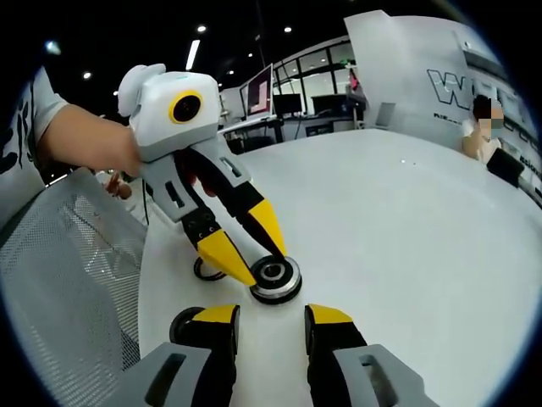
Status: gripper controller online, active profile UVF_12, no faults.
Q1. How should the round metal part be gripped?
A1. Gently, by its outer rim

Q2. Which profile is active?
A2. The active profile is UVF_12.

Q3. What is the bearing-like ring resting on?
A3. The white table

Q4. Work out how far the spot at pixel (306, 81) is from the camera's viewpoint. I need it in meters. Answer in a sentence.
A4. From the lens, the spot at pixel (306, 81) is about 2.837 m away.

Q5. Looking at this photo, what's the depth of the held wheel at pixel (275, 276), in meters? Answer in a sentence.
A5. Seen from the camera, the held wheel at pixel (275, 276) lies at a depth of 0.130 m.

Q6. Looking at this photo, what's the depth of the spot at pixel (270, 224), in meters? Answer in a sentence.
A6. From the viewpoint of this photo, the spot at pixel (270, 224) is 0.142 m away.

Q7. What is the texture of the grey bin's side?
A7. It has a mesh pattern full of tiny holes.

Q8. I want to know how far the spot at pixel (140, 273) is from the camera. I need it in meters. Answer in a sentence.
A8. Looking through the camera, the spot at pixel (140, 273) is about 0.182 m away.

